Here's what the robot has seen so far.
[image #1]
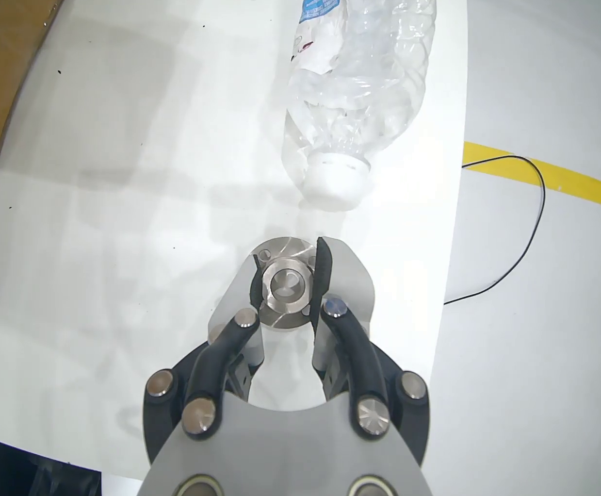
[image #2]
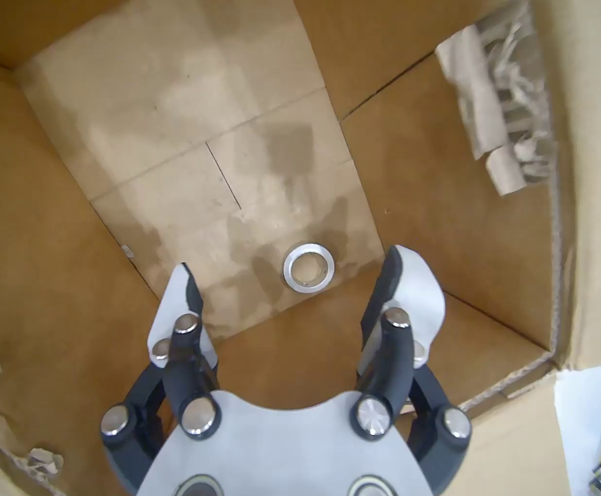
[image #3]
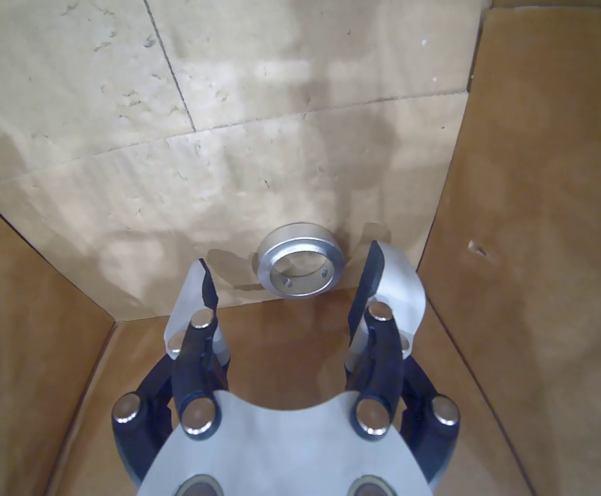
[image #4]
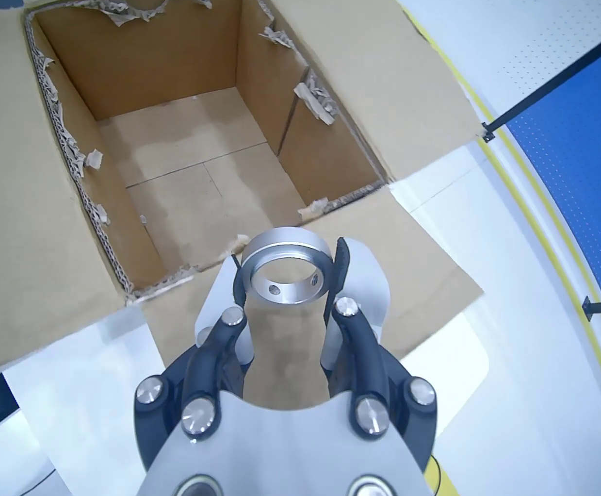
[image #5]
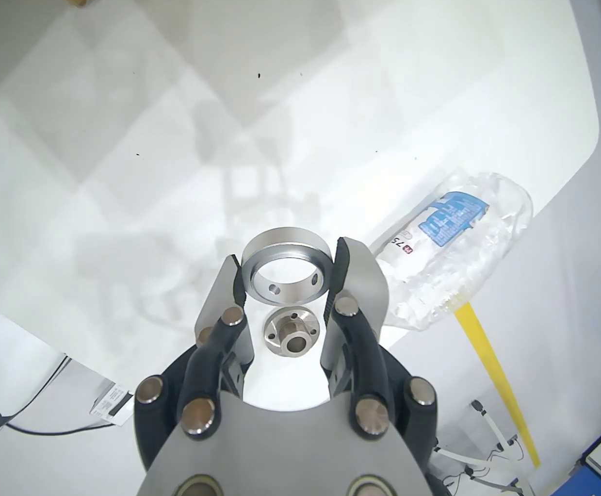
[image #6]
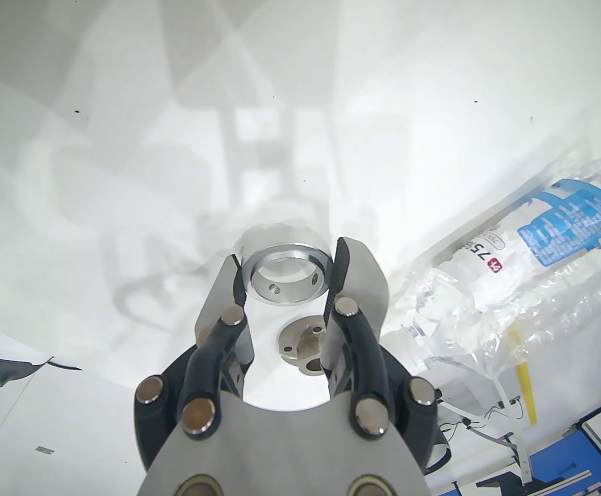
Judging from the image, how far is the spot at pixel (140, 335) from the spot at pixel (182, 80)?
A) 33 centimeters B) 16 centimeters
B) 16 centimeters

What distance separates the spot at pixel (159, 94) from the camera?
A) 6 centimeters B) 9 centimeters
B) 9 centimeters

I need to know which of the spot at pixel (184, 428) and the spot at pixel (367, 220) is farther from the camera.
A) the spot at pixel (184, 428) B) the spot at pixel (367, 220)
B) the spot at pixel (367, 220)

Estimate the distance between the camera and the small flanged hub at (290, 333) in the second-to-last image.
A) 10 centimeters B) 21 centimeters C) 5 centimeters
B) 21 centimeters

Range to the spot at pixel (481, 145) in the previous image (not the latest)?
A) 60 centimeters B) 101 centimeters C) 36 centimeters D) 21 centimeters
D) 21 centimeters

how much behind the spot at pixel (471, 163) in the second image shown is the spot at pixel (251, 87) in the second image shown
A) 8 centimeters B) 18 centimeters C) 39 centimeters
A) 8 centimeters

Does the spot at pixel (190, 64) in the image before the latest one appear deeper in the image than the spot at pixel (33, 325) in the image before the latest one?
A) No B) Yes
A) No

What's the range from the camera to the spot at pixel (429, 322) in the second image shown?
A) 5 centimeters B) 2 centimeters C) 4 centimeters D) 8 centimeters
D) 8 centimeters

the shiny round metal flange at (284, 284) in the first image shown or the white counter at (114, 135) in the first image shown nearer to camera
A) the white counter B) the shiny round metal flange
B) the shiny round metal flange

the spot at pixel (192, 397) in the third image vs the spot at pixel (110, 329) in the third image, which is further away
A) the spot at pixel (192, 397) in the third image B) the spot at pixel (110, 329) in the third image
B) the spot at pixel (110, 329) in the third image

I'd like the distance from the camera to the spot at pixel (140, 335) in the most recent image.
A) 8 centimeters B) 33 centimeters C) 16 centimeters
C) 16 centimeters

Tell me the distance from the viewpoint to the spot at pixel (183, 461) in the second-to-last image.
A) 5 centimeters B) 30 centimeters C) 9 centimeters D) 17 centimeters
A) 5 centimeters

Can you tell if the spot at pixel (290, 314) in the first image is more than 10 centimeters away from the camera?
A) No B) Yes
B) Yes

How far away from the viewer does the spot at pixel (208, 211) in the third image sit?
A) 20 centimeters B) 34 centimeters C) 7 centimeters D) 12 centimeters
D) 12 centimeters

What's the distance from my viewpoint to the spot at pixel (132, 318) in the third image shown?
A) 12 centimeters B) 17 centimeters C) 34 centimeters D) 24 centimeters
B) 17 centimeters

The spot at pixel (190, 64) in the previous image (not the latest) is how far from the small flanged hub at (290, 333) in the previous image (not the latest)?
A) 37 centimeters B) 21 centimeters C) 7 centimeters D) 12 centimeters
B) 21 centimeters

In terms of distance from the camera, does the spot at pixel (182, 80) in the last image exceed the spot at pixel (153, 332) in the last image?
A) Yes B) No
B) No

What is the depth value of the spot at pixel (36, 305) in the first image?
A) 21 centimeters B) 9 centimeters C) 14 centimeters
C) 14 centimeters

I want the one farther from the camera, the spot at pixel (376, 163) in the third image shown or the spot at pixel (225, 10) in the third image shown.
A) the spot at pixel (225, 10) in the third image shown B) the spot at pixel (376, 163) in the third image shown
B) the spot at pixel (376, 163) in the third image shown

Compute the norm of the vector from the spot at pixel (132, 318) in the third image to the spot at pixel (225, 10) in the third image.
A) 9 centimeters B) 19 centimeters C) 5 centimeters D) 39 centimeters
B) 19 centimeters

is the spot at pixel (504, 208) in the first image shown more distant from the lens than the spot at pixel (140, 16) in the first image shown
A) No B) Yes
B) Yes

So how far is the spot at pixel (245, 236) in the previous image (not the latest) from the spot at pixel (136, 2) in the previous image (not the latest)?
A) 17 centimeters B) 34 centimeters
A) 17 centimeters

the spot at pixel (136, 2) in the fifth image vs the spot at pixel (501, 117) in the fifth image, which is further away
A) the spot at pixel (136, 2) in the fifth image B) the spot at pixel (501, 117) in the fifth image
B) the spot at pixel (501, 117) in the fifth image

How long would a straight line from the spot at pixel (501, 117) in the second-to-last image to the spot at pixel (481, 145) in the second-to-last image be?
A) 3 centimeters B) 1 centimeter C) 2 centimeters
A) 3 centimeters

